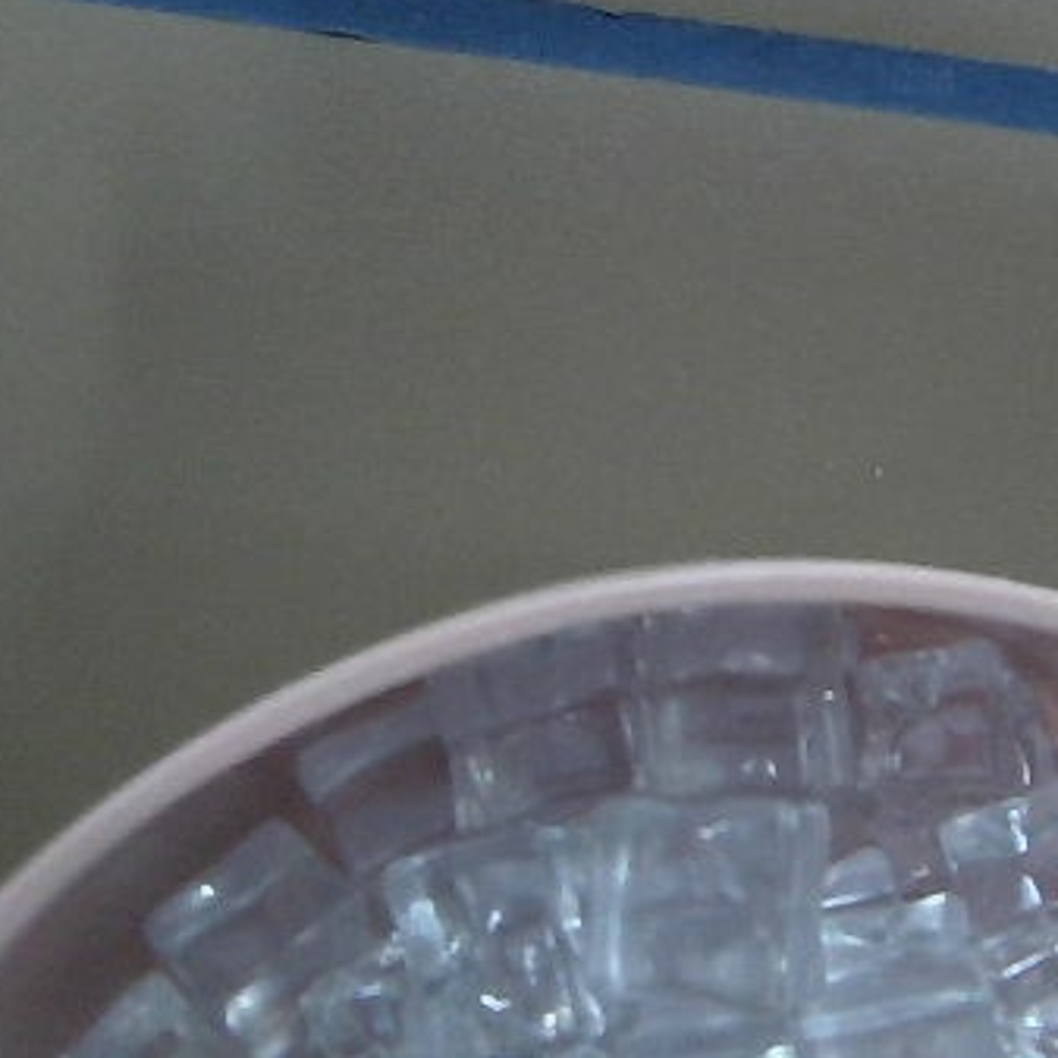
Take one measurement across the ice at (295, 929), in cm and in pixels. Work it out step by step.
Real size ≈ 2.4 cm
Edges: (209, 1016), (344, 880)
Size in the image = √((344 − 209)² + (1016 − 880)²) = 192 px
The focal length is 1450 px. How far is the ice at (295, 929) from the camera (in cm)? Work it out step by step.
Distance from the camera = focal length × real size / size in the image = 1450 × 2.4 / 192 = 18.1 cm
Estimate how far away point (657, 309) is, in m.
0.228
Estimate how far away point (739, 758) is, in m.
0.170
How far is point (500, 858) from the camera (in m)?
0.168
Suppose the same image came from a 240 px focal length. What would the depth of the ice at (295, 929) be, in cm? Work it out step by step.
Distance from the camera = focal length × real size / size in the image = 240 × 2.4 / 192 = 3.0 cm
